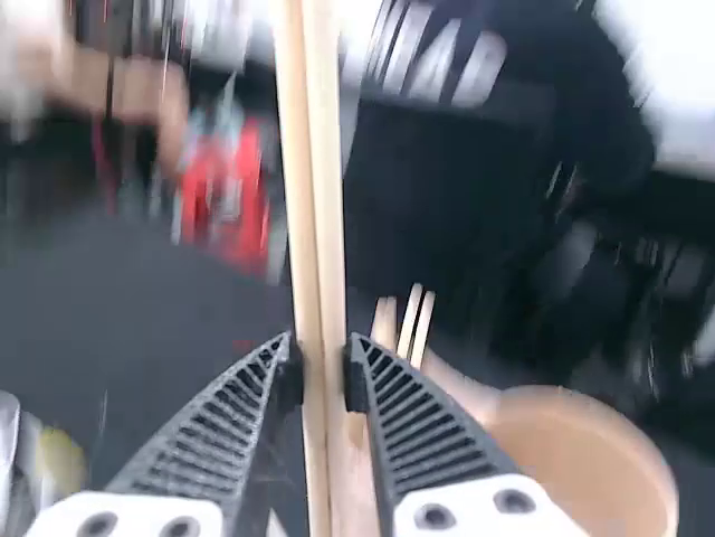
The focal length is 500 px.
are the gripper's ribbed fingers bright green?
no, the ribbed fingers are dark grey or black.
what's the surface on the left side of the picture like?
it's a plain dark grey surface, a bit blurry from motion.
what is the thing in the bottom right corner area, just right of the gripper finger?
it's a rounded tan or peach-coloured object that looks like a cup or bowl.
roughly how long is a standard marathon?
about 42.2 km
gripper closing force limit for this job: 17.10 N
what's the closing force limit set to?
17.10 N
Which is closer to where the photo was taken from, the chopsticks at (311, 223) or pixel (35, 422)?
chopsticks at (311, 223)
